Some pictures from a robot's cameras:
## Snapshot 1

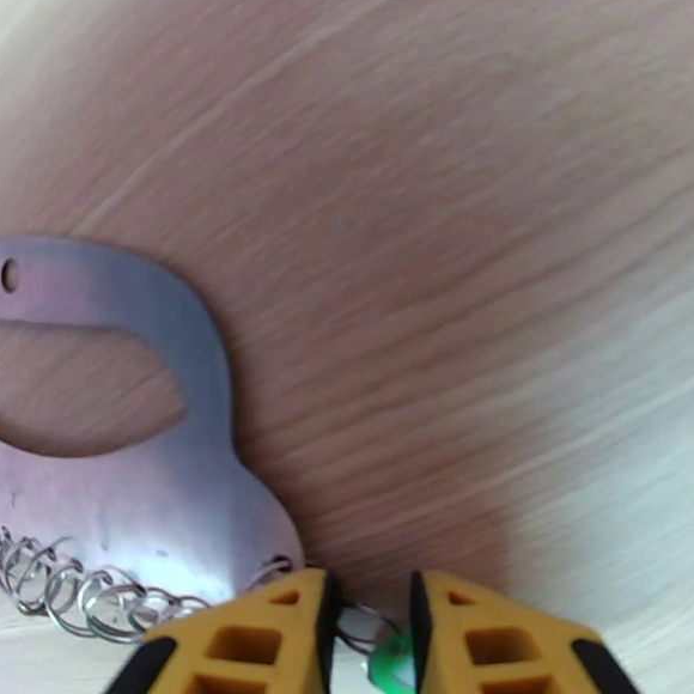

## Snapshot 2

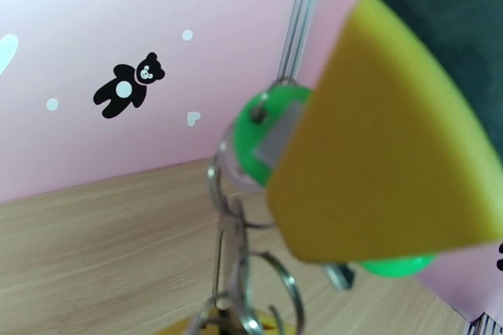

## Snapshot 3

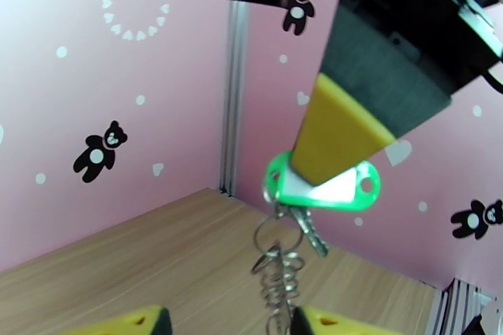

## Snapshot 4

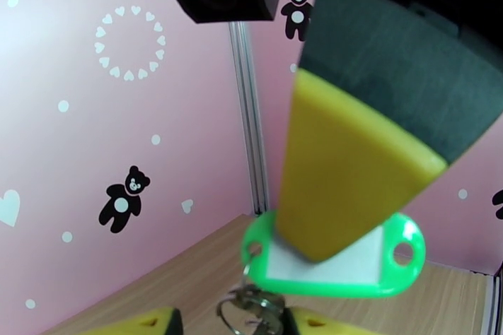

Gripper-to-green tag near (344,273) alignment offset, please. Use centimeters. 2.6 cm to the right; 3.2 cm up
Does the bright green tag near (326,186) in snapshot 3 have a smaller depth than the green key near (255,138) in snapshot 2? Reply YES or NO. NO
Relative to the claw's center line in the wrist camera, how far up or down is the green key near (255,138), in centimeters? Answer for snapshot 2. 6.3 cm up
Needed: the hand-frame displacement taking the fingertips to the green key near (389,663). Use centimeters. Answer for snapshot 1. 0.1 cm to the right; 1.1 cm down; 1.2 cm back
